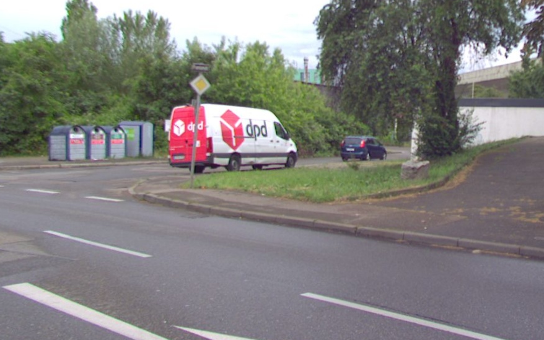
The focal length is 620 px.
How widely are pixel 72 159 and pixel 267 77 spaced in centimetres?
1446

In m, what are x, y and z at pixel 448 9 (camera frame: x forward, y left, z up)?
(15.50, -4.60, 4.09)

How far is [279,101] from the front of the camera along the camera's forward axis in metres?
39.8

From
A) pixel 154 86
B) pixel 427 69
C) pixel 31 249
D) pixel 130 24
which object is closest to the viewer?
pixel 31 249

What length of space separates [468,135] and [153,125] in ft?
78.7

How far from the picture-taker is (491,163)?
15608 mm

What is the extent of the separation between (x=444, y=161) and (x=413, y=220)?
284 inches

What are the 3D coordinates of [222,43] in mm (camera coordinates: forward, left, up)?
(48137, 3605, 9426)

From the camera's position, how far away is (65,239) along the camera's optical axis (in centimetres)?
996

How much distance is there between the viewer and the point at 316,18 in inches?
717

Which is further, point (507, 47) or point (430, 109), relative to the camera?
point (507, 47)

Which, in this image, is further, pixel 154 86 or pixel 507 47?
pixel 154 86

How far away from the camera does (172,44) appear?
4674cm

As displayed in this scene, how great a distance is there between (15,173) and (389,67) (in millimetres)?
17840

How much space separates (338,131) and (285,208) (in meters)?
36.0

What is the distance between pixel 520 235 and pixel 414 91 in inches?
290

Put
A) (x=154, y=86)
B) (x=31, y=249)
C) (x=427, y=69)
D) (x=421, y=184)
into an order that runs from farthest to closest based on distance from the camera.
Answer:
(x=154, y=86) > (x=427, y=69) > (x=421, y=184) > (x=31, y=249)

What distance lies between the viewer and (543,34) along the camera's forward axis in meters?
8.40

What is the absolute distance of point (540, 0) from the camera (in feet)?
26.1

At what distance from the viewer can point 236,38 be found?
40.0 m

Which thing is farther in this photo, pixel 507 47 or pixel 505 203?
pixel 507 47

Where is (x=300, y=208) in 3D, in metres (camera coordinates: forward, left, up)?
(12.64, -0.61, -0.75)

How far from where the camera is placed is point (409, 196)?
515 inches
